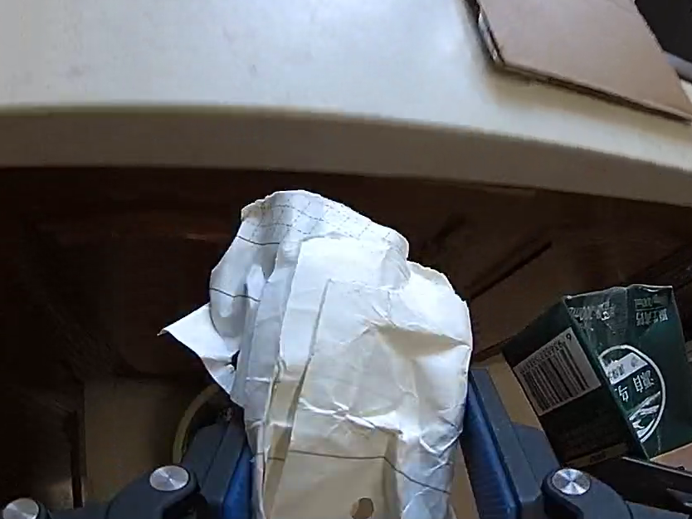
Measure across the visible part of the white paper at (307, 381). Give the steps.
Real span ≈ 5.4 cm
Endpoints: (211, 374), (465, 393)
Apparent span = sqrt((465 - 211)^2 + (393 - 374)^2) = 255 px
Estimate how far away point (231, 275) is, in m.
0.118
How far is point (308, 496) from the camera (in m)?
0.088
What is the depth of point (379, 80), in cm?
20.4
